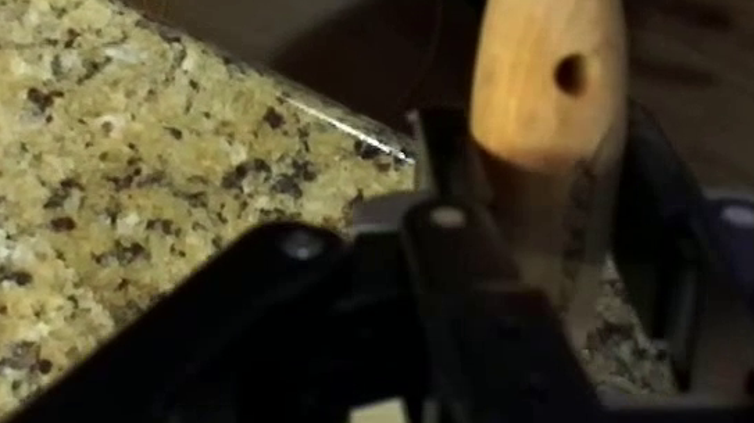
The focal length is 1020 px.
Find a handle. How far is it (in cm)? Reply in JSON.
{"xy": [547, 95], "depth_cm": 14.7}
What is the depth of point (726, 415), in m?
0.097
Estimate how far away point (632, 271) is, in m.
0.162
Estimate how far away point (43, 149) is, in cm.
36.9
